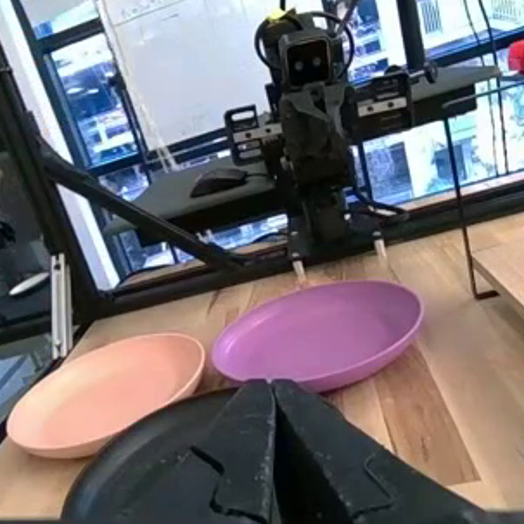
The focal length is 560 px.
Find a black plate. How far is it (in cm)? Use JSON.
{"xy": [134, 459], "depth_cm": 41.2}
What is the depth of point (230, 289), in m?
0.763
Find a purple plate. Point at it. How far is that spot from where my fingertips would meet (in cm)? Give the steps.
Where the fingertips would meet: pixel (276, 402), depth ≈ 10.9 cm
Purple plate: pixel (325, 332), depth ≈ 55.1 cm
Ahead = object depth - fingertip depth = 55.1 - 10.9 = 44.2 cm
Right of the fingertips ≈ 9.1 cm
Down from the fingertips ≈ 0.7 cm
Distance = sqrt(ahead^2 + right^2 + down^2) = sqrt(44.2^2 + 9.1^2 + 0.7^2) = 45.1 cm
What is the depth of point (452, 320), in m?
0.502
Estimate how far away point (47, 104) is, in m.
3.590
